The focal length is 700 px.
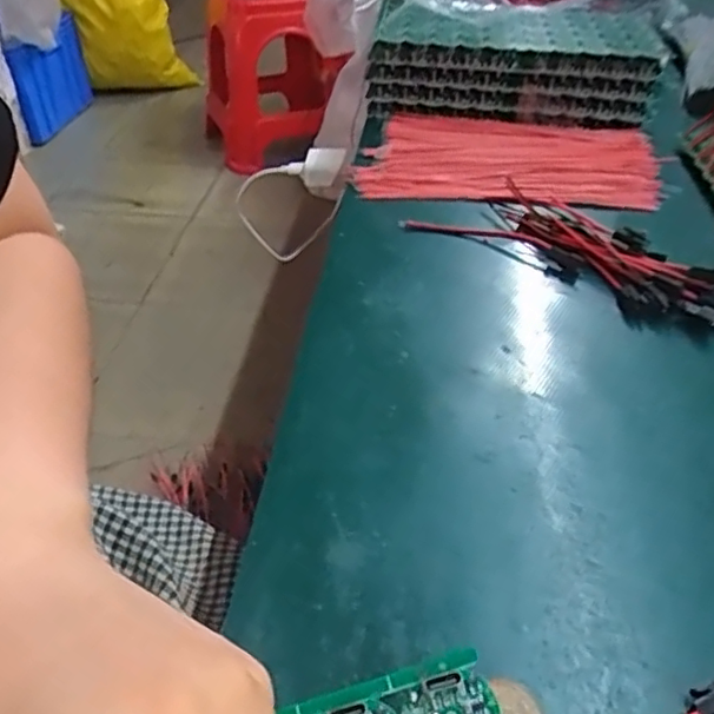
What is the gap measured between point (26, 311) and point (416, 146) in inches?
11.34

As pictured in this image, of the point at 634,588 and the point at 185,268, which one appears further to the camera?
the point at 185,268

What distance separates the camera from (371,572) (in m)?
0.223

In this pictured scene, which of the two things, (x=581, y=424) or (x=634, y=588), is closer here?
(x=634, y=588)

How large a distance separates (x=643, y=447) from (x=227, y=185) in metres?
1.828

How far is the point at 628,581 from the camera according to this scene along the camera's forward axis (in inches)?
8.66

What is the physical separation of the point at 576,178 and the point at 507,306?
14.4cm

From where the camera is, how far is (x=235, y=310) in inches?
72.89

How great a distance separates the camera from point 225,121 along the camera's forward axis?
1.950m

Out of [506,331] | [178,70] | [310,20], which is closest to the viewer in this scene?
[506,331]

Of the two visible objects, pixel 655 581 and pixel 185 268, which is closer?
pixel 655 581

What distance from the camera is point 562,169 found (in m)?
0.428

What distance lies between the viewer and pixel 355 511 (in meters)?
0.240

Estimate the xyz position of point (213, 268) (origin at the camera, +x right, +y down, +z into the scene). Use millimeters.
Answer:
(-378, -235, 1846)

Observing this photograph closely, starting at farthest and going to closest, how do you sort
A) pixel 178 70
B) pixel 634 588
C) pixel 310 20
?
pixel 178 70, pixel 310 20, pixel 634 588

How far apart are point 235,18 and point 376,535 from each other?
183.8 cm

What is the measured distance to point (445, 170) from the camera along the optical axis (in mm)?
436

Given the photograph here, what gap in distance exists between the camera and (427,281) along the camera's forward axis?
0.344 metres

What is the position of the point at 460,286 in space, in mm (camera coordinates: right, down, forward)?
(50, -34, 341)

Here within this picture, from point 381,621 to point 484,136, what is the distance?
1.192 feet

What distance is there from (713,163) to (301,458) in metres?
0.348

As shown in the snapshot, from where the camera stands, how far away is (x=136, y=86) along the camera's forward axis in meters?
2.354

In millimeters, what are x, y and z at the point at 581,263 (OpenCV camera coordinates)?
(115, -48, 358)
